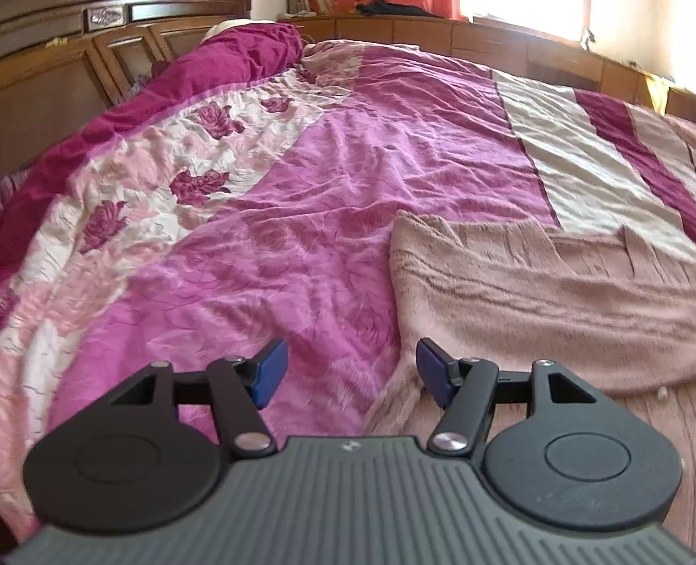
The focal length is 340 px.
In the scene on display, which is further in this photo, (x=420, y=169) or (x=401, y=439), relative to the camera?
(x=420, y=169)

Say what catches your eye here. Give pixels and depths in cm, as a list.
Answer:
- crinkled quilt (329, 219): 35.7 cm

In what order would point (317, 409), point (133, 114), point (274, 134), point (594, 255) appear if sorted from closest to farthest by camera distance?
point (317, 409) < point (594, 255) < point (133, 114) < point (274, 134)

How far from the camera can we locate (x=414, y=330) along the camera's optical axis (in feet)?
0.757

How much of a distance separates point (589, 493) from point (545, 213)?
0.425 metres

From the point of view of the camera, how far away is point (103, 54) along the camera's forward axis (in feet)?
1.950

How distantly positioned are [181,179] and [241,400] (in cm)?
45.3

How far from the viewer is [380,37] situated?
1781 mm

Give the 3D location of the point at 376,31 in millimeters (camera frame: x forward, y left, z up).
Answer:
(1765, -184, 1642)

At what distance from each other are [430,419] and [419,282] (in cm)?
11.5

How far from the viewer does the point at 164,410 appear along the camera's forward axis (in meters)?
0.067

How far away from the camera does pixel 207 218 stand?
1.242 ft

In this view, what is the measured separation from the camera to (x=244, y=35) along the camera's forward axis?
83.0 cm

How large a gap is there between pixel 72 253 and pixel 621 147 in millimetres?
1086

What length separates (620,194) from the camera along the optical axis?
41.6 centimetres

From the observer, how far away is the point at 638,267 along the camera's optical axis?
28.3 centimetres

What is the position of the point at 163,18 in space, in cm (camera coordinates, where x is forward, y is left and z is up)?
(84.2, 71.5, 99.3)

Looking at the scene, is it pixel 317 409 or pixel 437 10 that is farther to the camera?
pixel 437 10
